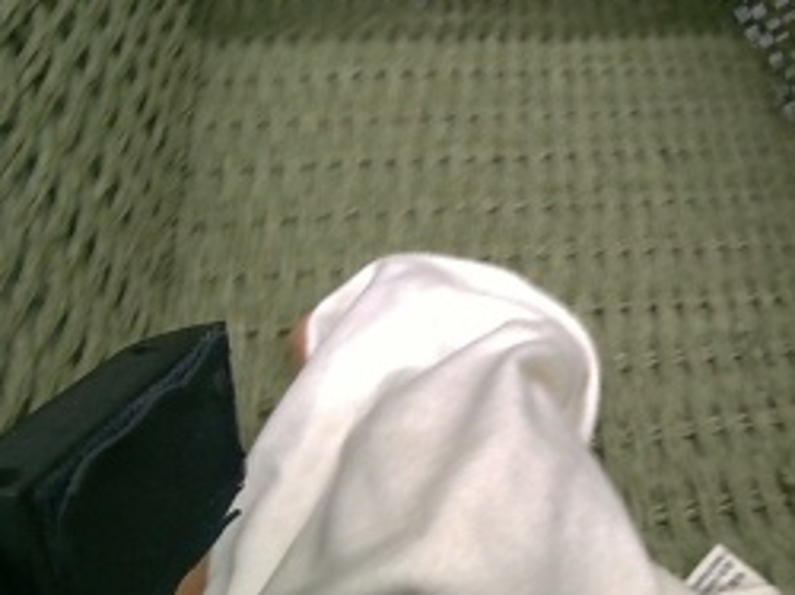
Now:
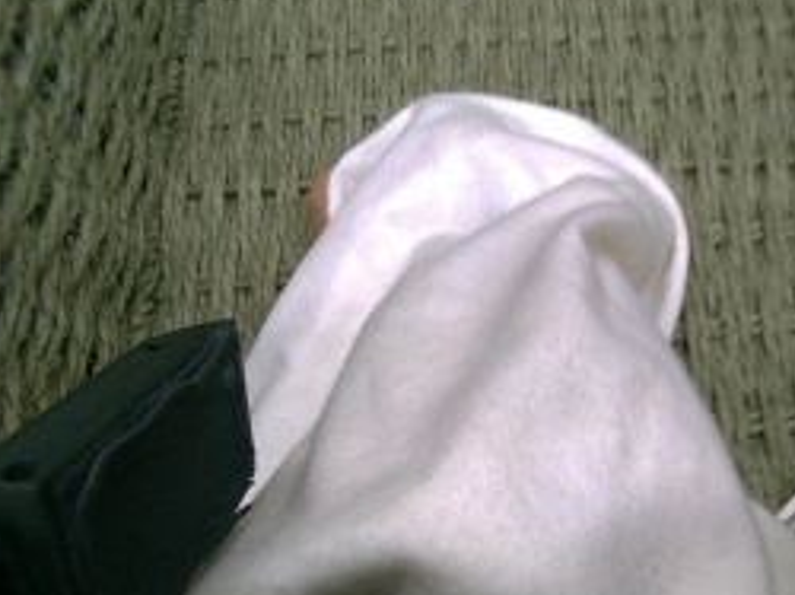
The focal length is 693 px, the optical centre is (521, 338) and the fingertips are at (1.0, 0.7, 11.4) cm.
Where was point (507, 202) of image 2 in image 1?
[457, 341]
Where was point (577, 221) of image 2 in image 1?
[513, 354]
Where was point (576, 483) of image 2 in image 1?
[524, 539]
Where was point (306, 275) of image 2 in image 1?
[291, 402]
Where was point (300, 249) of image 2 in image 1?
[282, 381]
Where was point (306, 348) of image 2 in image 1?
[294, 462]
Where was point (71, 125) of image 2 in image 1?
[101, 284]
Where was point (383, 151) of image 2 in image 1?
[352, 300]
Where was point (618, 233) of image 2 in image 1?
[545, 364]
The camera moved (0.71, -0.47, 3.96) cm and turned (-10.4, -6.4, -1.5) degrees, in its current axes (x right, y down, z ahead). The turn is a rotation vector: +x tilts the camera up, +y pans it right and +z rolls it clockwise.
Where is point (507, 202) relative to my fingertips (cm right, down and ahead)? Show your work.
Same point in image 1: (457, 341)
Lens distortion: small
Corrected for the turn = (457, 341) rotated by (10.4, 6.4, 1.5) degrees = (536, 213)
Shift in x = 536 - 507 = 29 px
Pixels from centre = 536 - 521 = 15 px
Depth = (focal length * move right - pixels from centre * move ahead) / shift = (693 * 0.71 - 15 * 3.96) / 29 = (492.03 - 59.4) / 29 = 432.63 / 29 = 14.9 cm
Right of the camera = (x - centre x) * depth / focal length = (507 - 521) * 14.9 / 693 = -0.3 cm
Down from the camera = (y - centre y) * depth / focal length = (202 - 338) * 14.9 / 693 = -2.9 cm
Offset = (right, down, depth) - fingertips = (-0.3, -2.9, 14.9) - (1.0, 0.7, 11.4) = (-1.3, -3.6, 3.5) cm
Between the fingers? no
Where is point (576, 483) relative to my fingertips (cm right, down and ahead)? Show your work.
Same point in image 1: (524, 539)
Lens distortion: small
Corrected for the turn = (524, 539) rotated by (10.4, 6.4, 1.5) degrees = (597, 410)
Shift in y = 410 - 483 = -73 px
Pixels from centre = 410 - 338 = 72 px
Depth = (focal length * move down - pixels from centre * move ahead) / shift = (693 * (-0.47) - 72 * 3.96) / (-73) = (-325.71 - 285.12) / (-73) = -610.83 / (-73) = 8.4 cm
Right of the camera = (x - centre x) * depth / focal length = (576 - 521) * 8.4 / 693 = 0.7 cm
Down from the camera = (y - centre y) * depth / focal length = (483 - 338) * 8.4 / 693 = 1.8 cm
Offset = (right, down, depth) - fingertips = (0.7, 1.8, 8.4) - (1.0, 0.7, 11.4) = (-0.3, 1.1, -3.0) cm
Between the fingers? maybe
